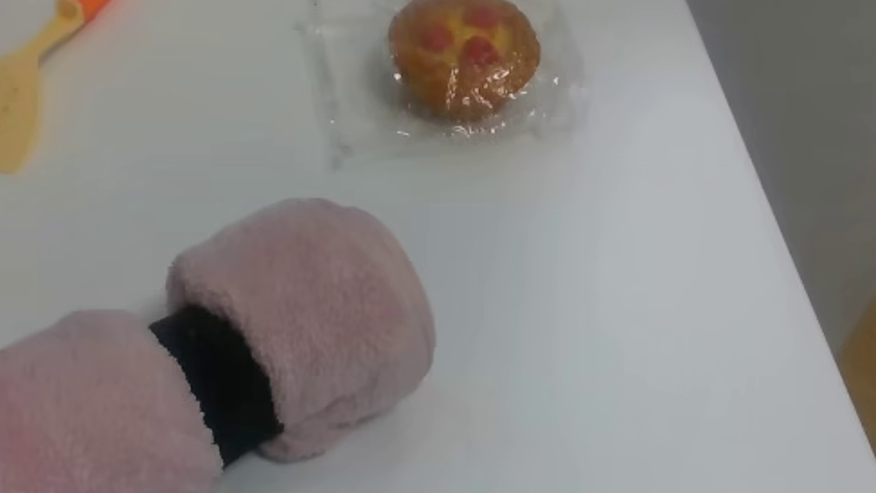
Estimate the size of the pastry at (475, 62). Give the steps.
Physical size ~ 7.2 cm
Opposite edges: (413, 0), (511, 98)
Size in the image = sqrt((511 - 413)**2 + (98 - 0)**2) = 139 px
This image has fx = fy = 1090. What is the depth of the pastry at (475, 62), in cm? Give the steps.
Distance from the camera = focal length * physical size / size in the image = 1090 * 7.2 / 139 = 56.5 cm
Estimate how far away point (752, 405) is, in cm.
44.6
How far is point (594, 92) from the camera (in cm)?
56.0
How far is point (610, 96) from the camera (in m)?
0.56
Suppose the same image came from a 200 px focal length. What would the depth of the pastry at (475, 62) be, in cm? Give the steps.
Distance from the camera = focal length * physical size / size in the image = 200 * 7.2 / 139 = 10.4 cm
